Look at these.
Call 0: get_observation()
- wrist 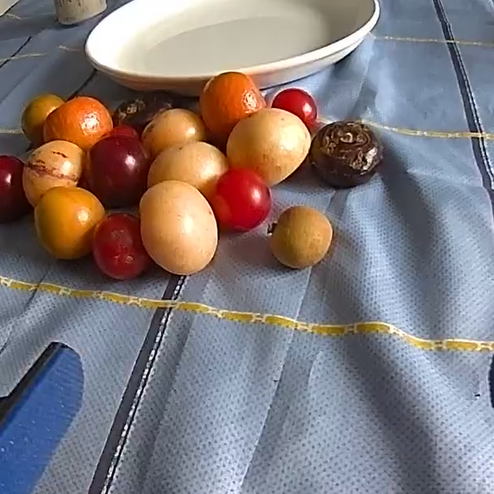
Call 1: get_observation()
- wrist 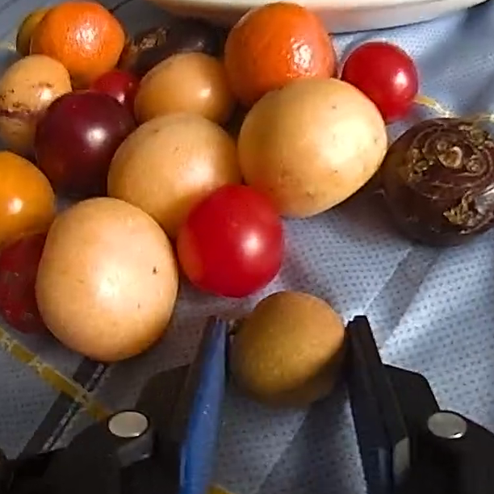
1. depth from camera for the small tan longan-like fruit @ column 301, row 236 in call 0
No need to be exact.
0.23 meters
